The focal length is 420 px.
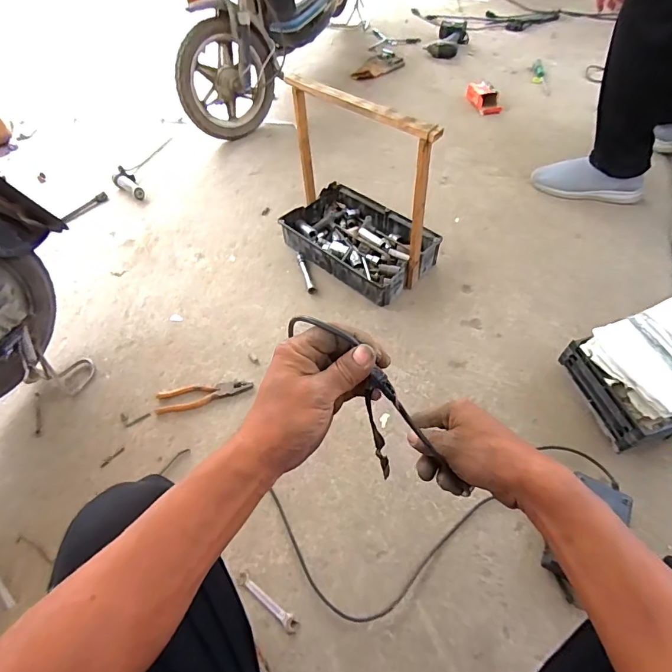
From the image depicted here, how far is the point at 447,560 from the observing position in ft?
2.132

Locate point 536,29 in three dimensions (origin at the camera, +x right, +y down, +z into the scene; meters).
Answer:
(0.752, -1.150, 1.572)

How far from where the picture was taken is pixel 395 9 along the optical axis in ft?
5.634

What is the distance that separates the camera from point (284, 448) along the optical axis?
307mm

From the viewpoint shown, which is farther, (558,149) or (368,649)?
(558,149)

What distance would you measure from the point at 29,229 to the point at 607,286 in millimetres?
1140

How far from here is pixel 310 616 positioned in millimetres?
611

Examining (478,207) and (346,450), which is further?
(478,207)

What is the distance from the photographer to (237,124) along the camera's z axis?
130.6 cm

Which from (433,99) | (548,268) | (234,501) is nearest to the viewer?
(234,501)

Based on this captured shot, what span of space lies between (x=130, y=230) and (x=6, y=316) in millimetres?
528

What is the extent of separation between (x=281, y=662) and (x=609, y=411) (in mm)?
632

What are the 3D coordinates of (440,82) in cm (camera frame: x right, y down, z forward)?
(35.7, -86.9, 143.8)

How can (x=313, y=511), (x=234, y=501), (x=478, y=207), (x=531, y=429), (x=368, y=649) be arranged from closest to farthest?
(x=234, y=501) < (x=368, y=649) < (x=313, y=511) < (x=531, y=429) < (x=478, y=207)

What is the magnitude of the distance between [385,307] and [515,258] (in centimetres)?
33.3

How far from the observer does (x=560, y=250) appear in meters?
0.987

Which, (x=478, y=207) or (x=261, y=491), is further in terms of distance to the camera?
(x=478, y=207)

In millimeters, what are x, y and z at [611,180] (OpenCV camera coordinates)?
(671, -379, 1021)

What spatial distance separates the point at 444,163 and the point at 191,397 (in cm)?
96.3

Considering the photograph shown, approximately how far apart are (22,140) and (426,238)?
132.5cm

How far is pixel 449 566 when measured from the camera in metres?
0.646

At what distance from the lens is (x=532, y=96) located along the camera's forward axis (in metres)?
1.360

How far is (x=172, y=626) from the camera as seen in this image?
0.960 feet
